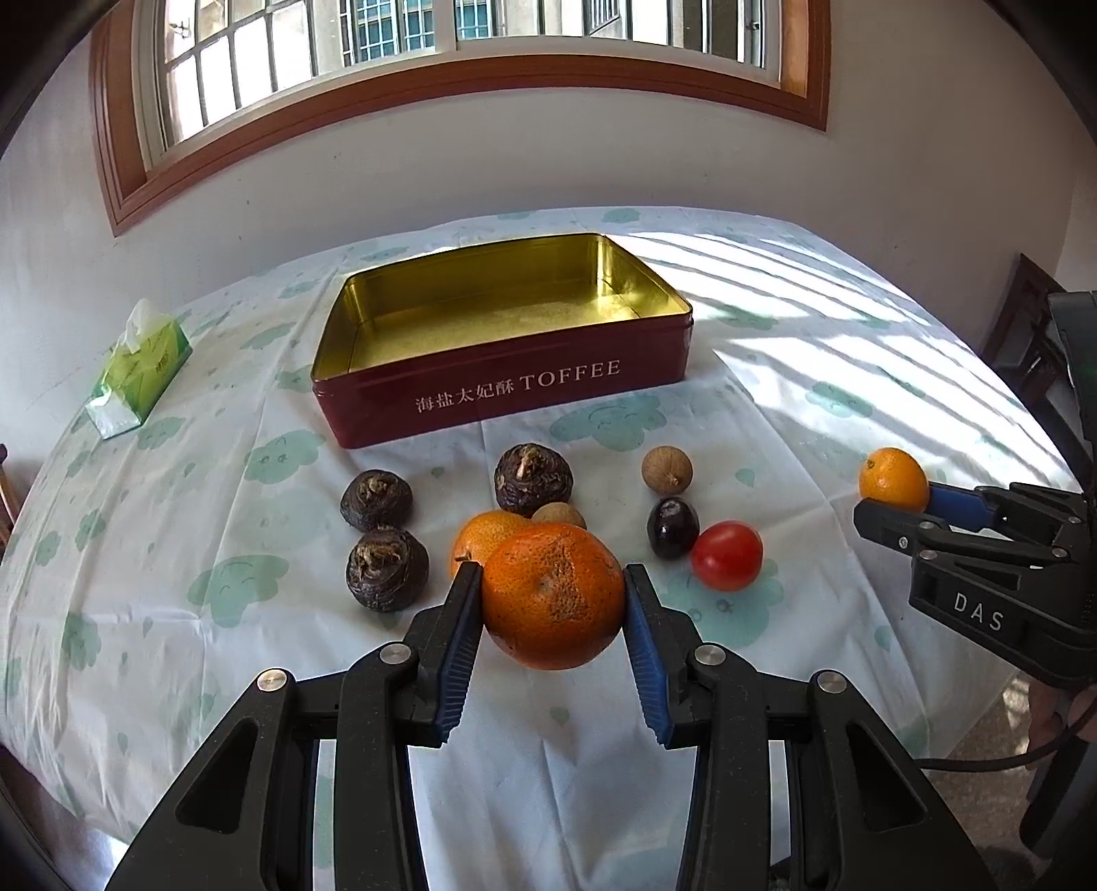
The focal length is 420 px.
Q1. Of the two, the open red tin and the mandarin, which one is farther back? Answer in a sentence.
A1. Out of the open red tin and the mandarin, the one further from the camera is the open red tin.

Q2. Which is the closer of the two, the dark plum-like fruit or the tablecloth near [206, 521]? Answer in a sentence.
A2. When the dark plum-like fruit and the tablecloth are compared by distance to the camera, the closer is the dark plum-like fruit.

Q3. How far should the jaws open to grab the mandarin? Answer in a sentence.
A3. Edge to edge, the mandarin spans 3.7 centimeters.

Q4. Could you work out the distance between the mandarin near [552, 595] and the open red tin near [508, 391]? Answer in a sentence.
A4. The Euclidean distance from the mandarin to the open red tin measures 16.0 centimeters.

